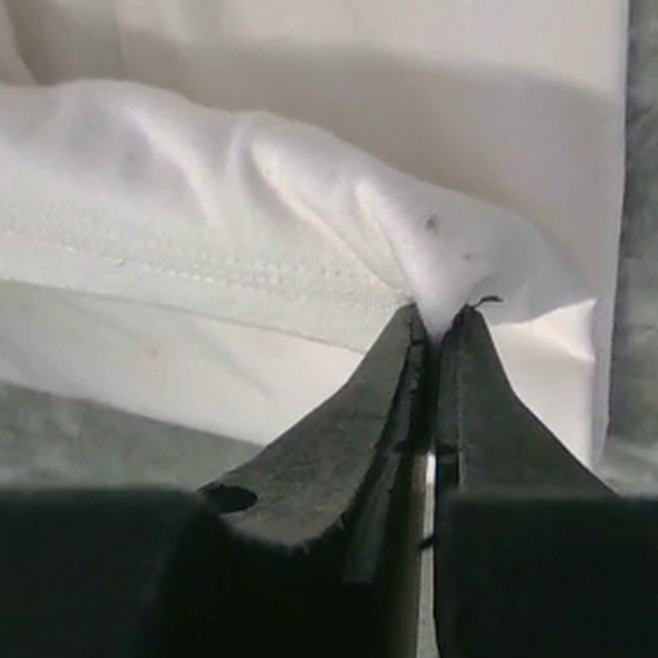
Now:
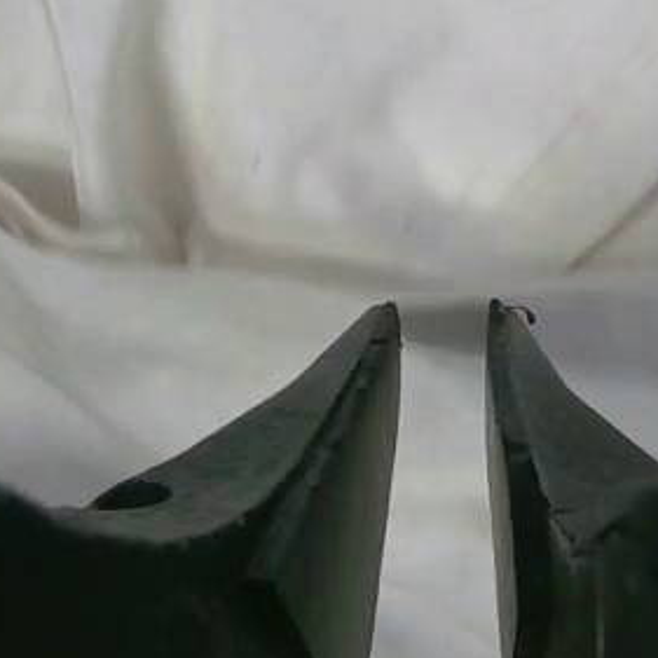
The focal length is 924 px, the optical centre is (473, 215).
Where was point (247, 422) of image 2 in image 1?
on the gripper
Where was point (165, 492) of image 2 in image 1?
on the gripper
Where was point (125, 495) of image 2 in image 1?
on the gripper
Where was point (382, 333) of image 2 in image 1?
on the gripper
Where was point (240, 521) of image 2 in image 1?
on the gripper
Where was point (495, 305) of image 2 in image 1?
moved
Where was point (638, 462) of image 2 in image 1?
on the gripper
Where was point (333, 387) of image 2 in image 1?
on the gripper
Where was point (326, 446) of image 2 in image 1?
on the gripper
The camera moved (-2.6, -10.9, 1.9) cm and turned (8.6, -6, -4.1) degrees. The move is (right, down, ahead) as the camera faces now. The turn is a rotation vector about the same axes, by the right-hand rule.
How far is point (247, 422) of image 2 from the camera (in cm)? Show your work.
Match in image 1: it moves with the camera, so can't triangulate
Depth ≈ 9.6 cm
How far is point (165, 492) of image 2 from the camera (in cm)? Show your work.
Match in image 1: it moves with the camera, so can't triangulate
Depth ≈ 7.6 cm
